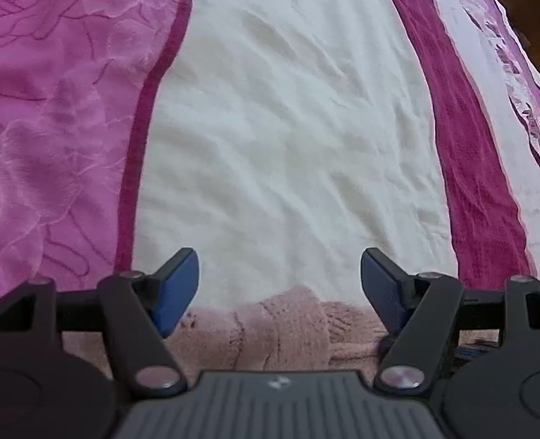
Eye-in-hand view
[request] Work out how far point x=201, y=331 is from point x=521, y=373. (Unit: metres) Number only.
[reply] 0.138
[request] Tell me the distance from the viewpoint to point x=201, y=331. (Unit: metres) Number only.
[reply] 0.175
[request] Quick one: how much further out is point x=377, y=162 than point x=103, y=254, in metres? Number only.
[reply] 0.144
